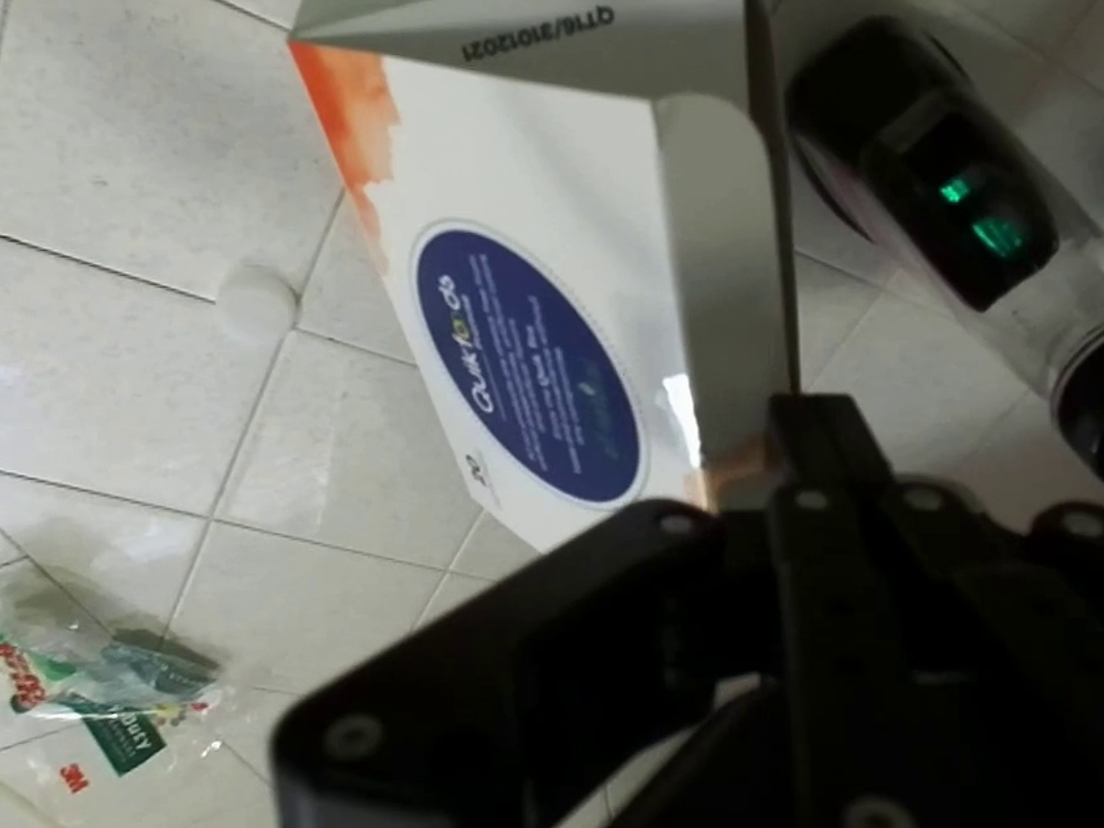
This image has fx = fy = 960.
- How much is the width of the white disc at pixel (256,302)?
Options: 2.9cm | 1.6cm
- 2.9cm
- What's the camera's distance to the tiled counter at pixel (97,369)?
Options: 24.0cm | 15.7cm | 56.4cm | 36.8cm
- 36.8cm
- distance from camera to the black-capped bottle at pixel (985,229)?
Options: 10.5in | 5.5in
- 10.5in
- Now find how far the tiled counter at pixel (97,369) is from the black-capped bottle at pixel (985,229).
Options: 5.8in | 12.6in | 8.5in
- 12.6in
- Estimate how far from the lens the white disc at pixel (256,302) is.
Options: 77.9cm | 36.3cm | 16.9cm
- 36.3cm
